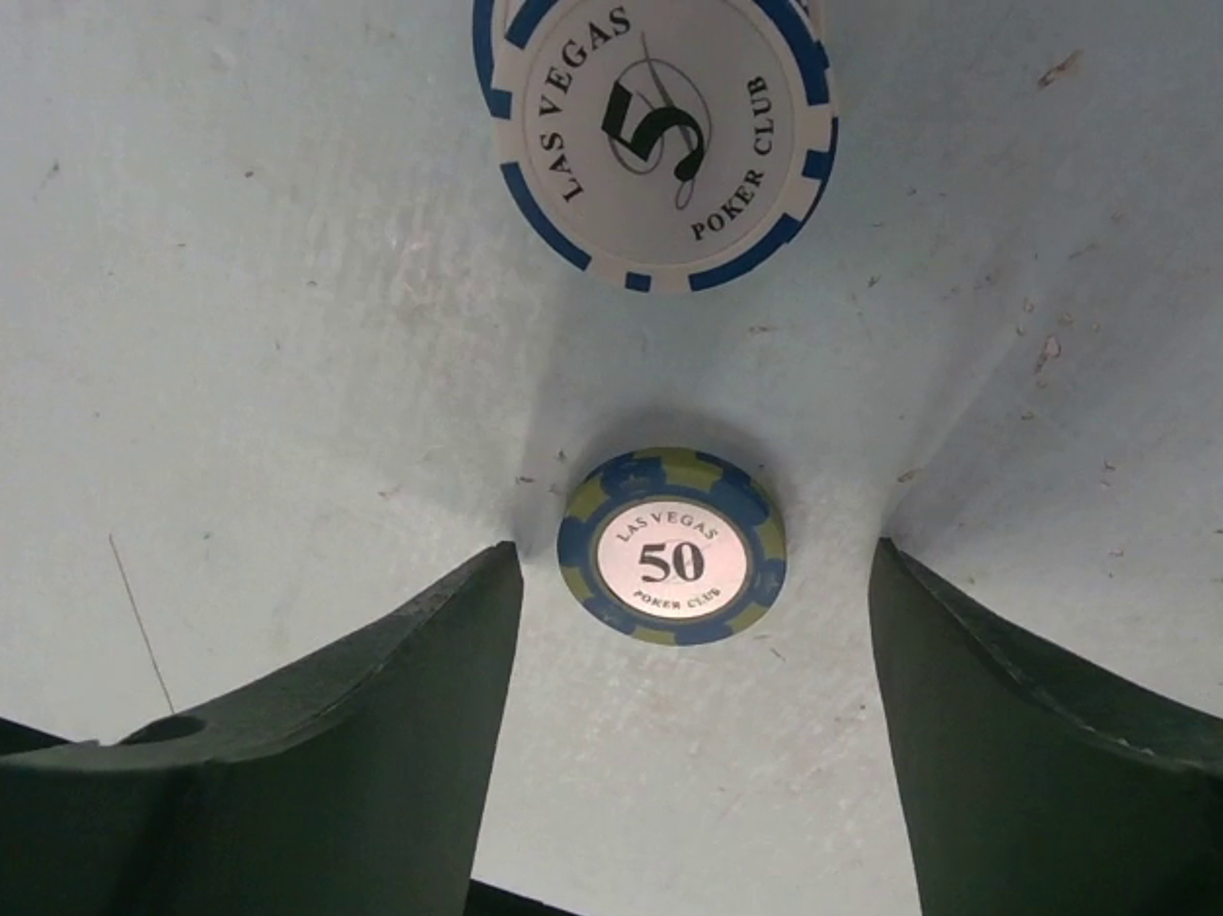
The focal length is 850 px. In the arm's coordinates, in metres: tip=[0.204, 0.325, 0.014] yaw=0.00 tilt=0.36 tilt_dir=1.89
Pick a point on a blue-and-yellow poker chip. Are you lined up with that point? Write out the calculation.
Blue-and-yellow poker chip: pixel (673, 528)
Going straight down, the gripper lands at: (691, 564)
Offset right in the image ≈ -0.003 m
Offset up in the image ≈ 0.011 m
Image right, in the arm's axes = (cos(yaw), sin(yaw)) = (cos(0.00), sin(0.00)) = (1.000, 0.000)
Image up, in the arm's axes = (-sin(yaw), cos(yaw)) = (0.000, 1.000)
Move = offset right × image right + offset up × image up = -0.003 × (1.000, 0.000) + 0.011 × (0.000, 1.000) = (-0.003, 0.011) m
Target = tip + move = (0.204, 0.325) + (-0.003, 0.011) = (0.201, 0.336) m
Length of the move = √((-0.003)² + 0.011²) = 0.011 m
Lined up (within 0.02 m)? 0.011 < 0.02, so yes
